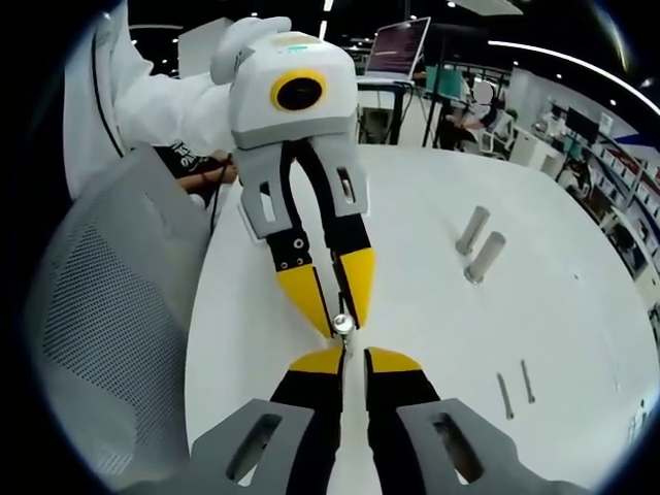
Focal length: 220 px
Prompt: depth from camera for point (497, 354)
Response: About 165 millimeters.

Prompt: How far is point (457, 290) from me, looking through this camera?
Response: About 221 millimeters.

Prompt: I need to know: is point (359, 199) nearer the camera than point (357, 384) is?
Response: Yes.

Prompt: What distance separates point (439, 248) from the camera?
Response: About 265 millimeters.

